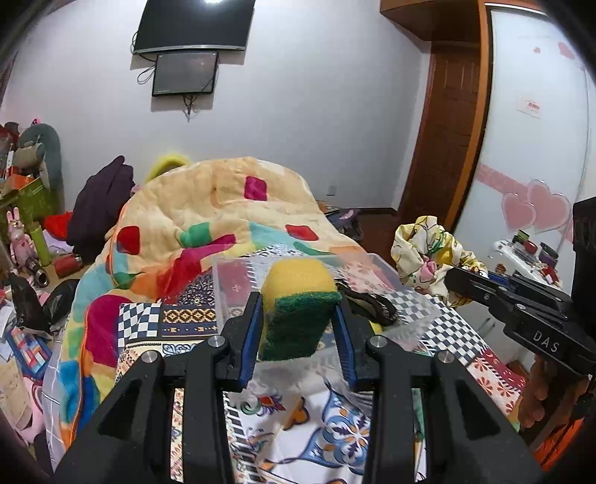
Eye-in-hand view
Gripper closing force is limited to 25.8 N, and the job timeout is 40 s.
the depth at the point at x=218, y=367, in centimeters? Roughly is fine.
7
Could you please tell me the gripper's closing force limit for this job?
25.8 N
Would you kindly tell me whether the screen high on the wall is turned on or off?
The screen appears to be off.
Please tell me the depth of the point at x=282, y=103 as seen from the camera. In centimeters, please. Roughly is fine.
139
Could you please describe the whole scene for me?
A black gripper holds a yellow and green sponge above a clear plastic bin on a bed with colorful, patterned covers. Another black gripper device, held by a hand, is on the right near a bunched yellow and white patterned cloth. The cluttered bedroom also has a screen mounted on the wall, a brown wooden door and a white surface decorated with pink hearts.
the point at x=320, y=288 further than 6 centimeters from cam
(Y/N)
Y.
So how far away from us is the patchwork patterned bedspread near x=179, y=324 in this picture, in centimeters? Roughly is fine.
25
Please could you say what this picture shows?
It shows a gripper's view of a cluttered bedroom, with a sponge held between its jaws over a clear container on a bed.
